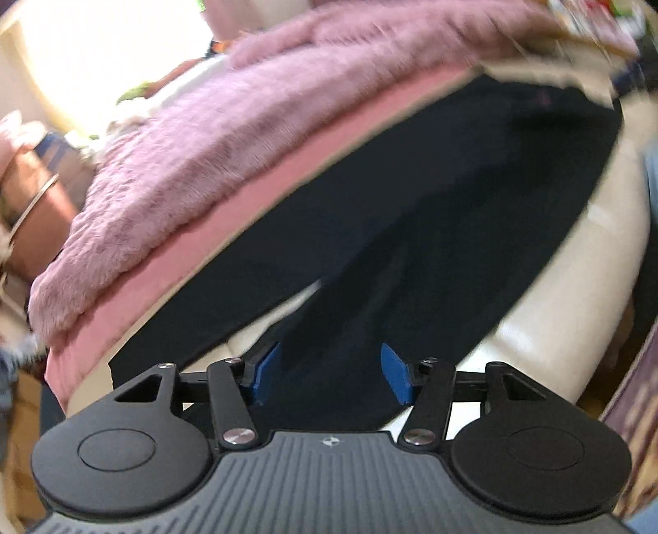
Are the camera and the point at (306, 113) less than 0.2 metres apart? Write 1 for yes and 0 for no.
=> 0
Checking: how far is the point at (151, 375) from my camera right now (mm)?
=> 82 millimetres.
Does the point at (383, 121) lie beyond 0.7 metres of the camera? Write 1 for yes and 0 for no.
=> 0
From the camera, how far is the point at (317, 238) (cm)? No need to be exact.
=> 37 centimetres.
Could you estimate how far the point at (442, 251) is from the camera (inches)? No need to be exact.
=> 12 inches.
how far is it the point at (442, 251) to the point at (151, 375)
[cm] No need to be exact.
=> 28 centimetres.
